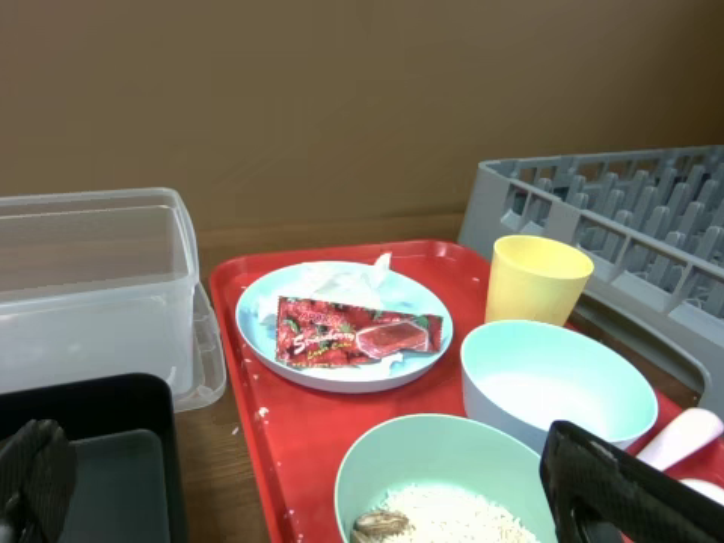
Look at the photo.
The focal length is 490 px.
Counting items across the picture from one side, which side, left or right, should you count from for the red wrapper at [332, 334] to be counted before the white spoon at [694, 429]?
Left
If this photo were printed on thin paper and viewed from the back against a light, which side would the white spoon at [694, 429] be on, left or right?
Left
